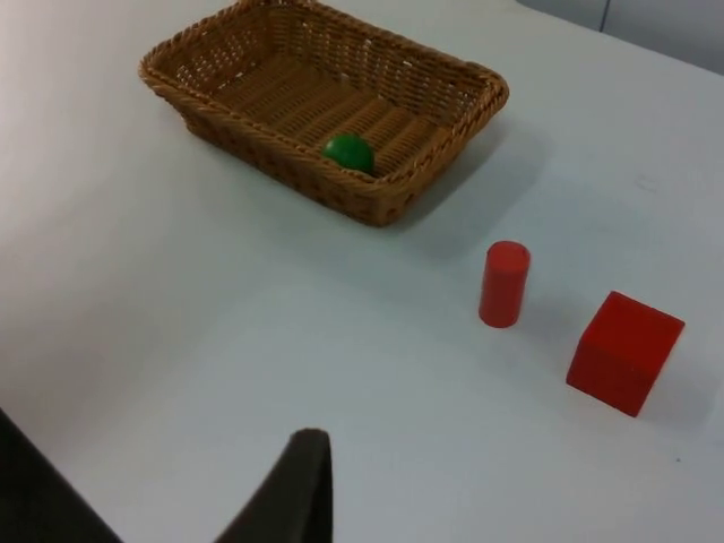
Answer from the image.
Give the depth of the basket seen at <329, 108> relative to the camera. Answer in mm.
657mm.
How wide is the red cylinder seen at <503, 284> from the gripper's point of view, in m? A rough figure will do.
0.03m.
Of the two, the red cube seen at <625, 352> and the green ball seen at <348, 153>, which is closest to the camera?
The red cube.
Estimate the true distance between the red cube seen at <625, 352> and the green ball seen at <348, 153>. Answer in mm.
256mm.
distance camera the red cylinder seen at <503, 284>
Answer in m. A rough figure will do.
0.45m.
